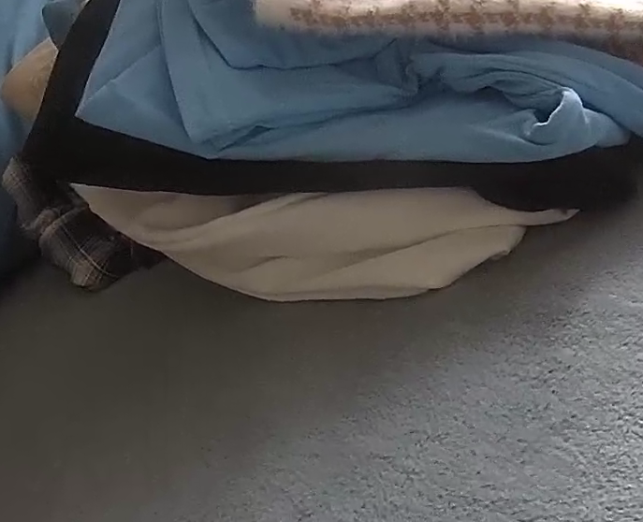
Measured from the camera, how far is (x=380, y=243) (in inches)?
11.46

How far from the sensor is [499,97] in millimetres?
281

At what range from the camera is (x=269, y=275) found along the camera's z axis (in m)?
0.32

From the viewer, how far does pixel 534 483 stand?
0.17m

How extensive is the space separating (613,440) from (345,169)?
6.42 inches

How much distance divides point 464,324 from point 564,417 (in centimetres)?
6.4

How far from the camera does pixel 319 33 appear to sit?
0.975 feet

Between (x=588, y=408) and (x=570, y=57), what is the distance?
5.93 inches

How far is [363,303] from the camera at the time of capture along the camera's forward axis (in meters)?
0.29

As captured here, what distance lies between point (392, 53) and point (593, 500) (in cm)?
22.0

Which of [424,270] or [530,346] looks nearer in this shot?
[530,346]

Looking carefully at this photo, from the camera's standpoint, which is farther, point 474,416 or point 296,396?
point 296,396

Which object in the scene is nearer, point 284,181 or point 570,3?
point 570,3

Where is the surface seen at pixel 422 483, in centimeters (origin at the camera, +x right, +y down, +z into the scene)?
(3.0, 6.4, 19.5)

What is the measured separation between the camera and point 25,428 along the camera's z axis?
0.36 meters

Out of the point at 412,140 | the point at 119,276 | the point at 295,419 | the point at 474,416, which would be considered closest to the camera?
the point at 474,416

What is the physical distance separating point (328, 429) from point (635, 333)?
0.11 metres

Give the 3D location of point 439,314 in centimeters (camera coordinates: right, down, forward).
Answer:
(4.4, 2.0, 25.8)

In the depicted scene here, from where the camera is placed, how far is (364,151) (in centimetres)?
29.2

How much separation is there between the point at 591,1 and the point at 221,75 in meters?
0.17

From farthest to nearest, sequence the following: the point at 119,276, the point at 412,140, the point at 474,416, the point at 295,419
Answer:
the point at 119,276 > the point at 412,140 > the point at 295,419 > the point at 474,416

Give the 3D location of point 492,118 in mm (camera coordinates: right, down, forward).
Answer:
(67, -59, 270)

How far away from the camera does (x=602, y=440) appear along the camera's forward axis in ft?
0.58
